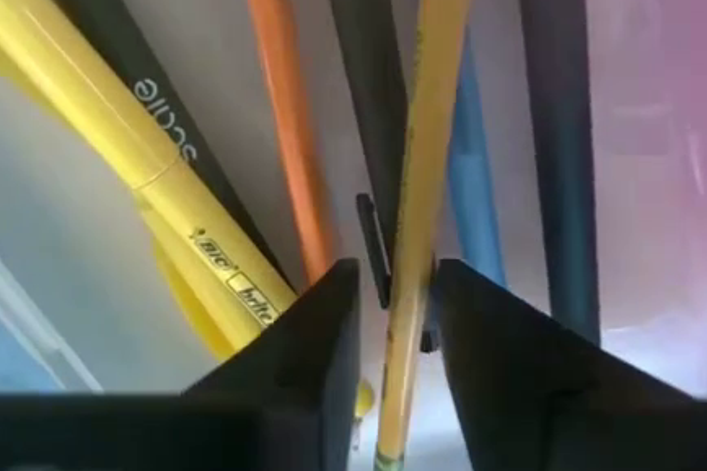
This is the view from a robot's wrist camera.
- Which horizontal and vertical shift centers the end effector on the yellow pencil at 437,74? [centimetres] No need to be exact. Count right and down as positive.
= (0, -4)
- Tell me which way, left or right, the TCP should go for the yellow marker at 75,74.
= left
